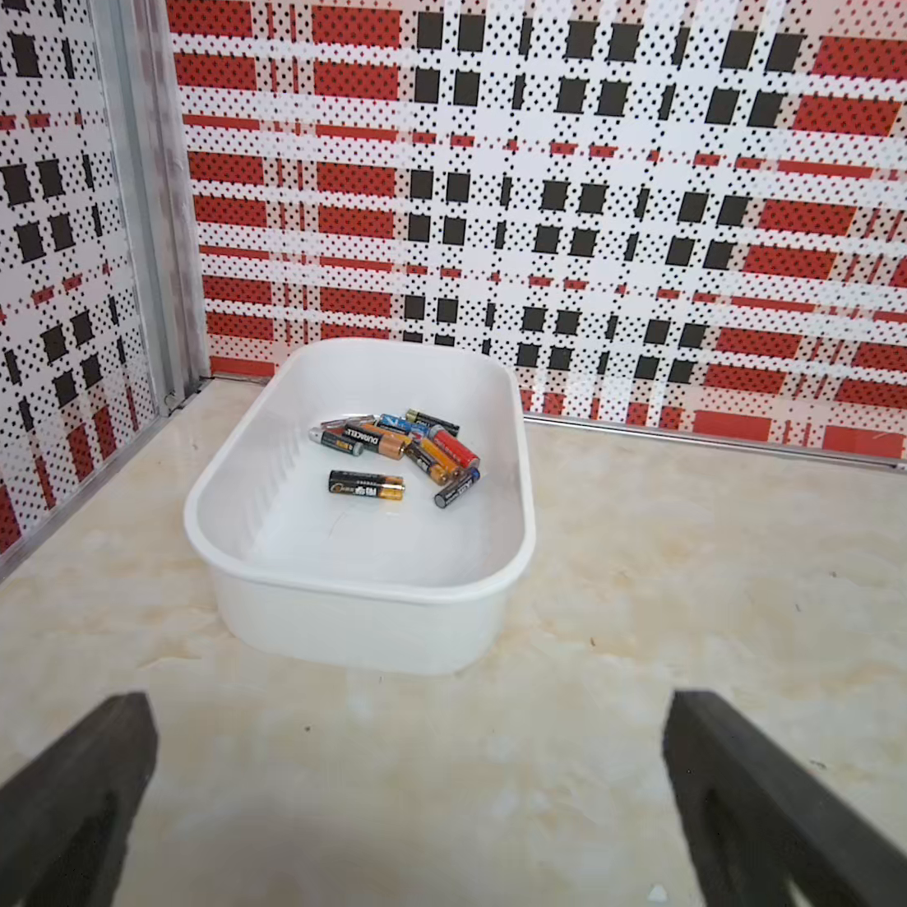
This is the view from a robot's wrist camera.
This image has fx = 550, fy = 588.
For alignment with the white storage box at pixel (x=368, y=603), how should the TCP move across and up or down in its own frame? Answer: Left 0.6 in, down 3.5 in.
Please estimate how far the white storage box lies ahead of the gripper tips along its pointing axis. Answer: About 4.5 in.
